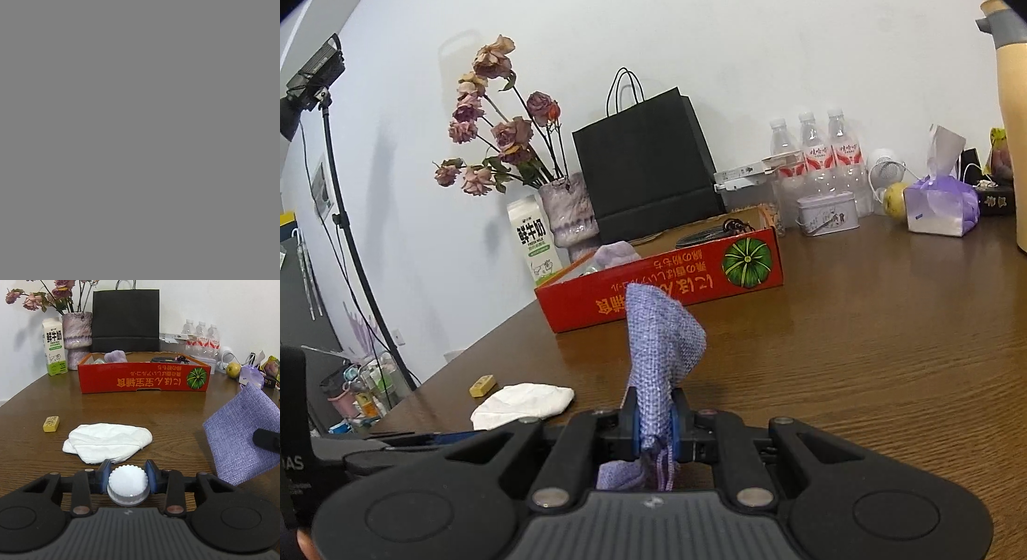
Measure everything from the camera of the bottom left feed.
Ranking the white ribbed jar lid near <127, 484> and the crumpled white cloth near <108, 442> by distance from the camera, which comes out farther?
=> the crumpled white cloth
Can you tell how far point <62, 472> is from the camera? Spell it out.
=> sixteen centimetres
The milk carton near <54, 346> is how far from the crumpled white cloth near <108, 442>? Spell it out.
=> fifty-one centimetres
